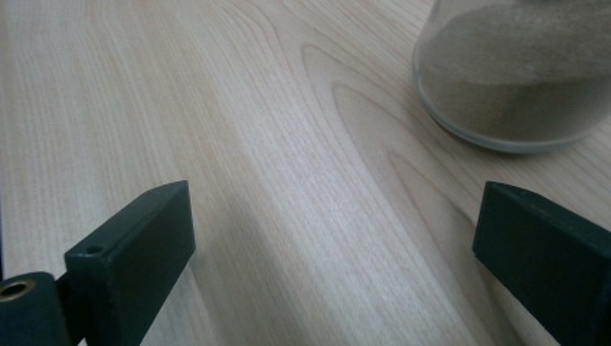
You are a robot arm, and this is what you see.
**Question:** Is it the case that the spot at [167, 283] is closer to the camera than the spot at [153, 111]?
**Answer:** Yes

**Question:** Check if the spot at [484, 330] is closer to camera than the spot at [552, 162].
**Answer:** Yes

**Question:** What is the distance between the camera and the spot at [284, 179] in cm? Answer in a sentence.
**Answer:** That's 11.6cm.

